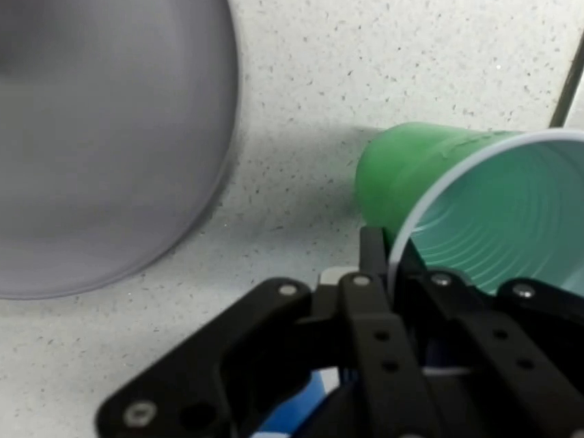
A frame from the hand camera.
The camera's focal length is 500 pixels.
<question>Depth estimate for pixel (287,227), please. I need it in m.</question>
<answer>0.304 meters</answer>
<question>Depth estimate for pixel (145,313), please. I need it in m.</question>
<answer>0.323 meters</answer>
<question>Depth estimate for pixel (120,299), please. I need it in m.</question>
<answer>0.319 meters</answer>
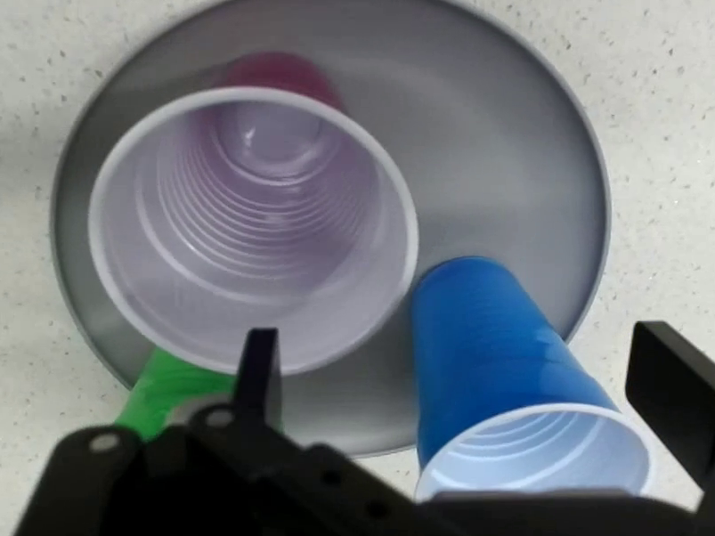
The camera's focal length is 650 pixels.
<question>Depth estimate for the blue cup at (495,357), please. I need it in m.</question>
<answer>0.252 meters</answer>
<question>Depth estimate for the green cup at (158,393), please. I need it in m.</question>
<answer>0.261 meters</answer>
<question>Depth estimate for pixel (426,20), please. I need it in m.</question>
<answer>0.264 meters</answer>
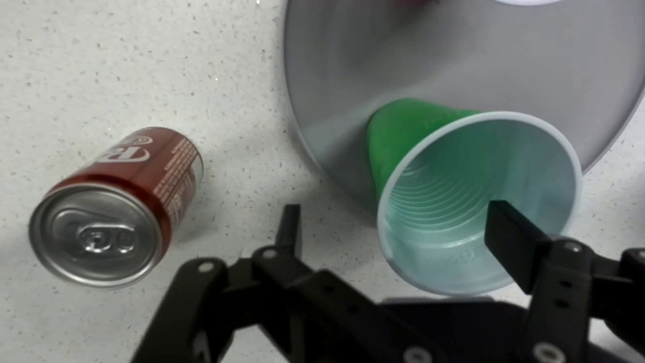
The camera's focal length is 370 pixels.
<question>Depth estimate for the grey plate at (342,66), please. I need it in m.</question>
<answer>0.248 meters</answer>
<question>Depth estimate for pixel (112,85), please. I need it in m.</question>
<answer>0.237 meters</answer>
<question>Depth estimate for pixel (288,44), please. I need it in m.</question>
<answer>0.231 meters</answer>
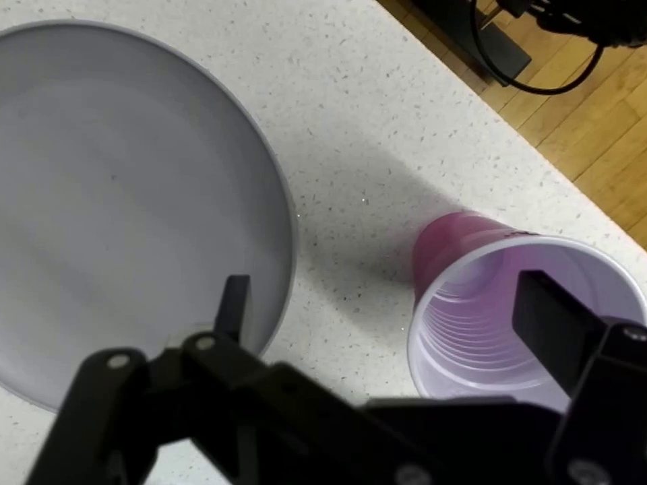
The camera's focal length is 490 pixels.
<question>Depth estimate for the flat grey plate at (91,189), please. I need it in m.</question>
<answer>0.308 meters</answer>
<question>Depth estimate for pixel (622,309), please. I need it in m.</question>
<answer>0.206 meters</answer>
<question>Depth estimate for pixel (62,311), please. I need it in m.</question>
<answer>0.333 meters</answer>
